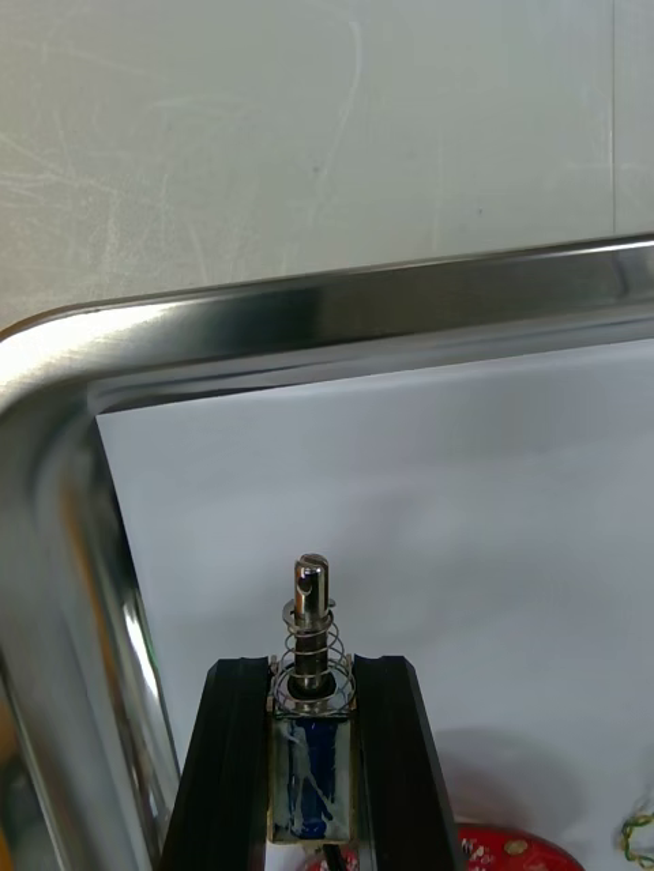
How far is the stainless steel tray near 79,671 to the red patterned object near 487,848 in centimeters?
11.3
